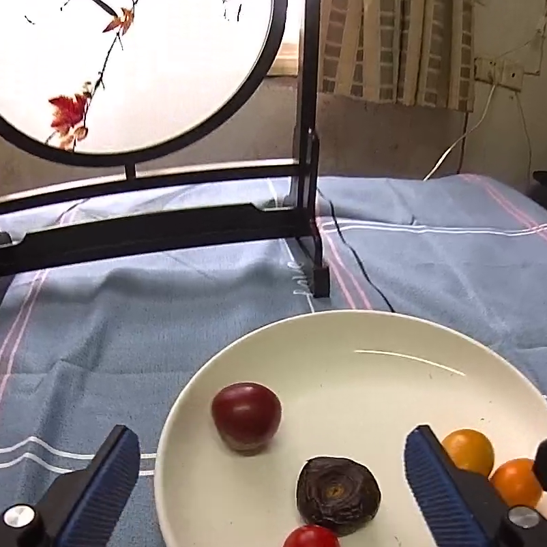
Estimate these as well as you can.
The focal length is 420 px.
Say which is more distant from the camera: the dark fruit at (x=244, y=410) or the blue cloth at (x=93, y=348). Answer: The blue cloth
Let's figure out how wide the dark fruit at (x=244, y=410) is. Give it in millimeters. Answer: 39 mm
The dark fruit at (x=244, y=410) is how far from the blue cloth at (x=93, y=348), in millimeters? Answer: 162 mm
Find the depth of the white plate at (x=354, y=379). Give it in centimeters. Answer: 29.8 cm
